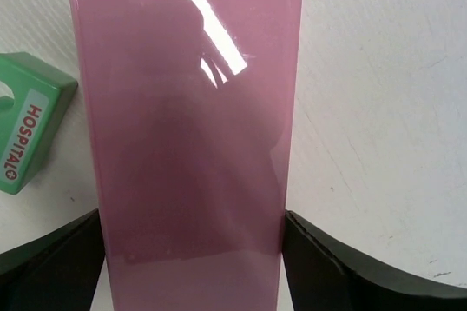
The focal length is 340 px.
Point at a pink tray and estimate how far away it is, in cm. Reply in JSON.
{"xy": [187, 49], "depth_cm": 10.5}
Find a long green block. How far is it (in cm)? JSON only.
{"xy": [20, 126], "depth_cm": 15.1}
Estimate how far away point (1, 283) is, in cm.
7.3
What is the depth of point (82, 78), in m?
0.105
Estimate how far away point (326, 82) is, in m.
0.189
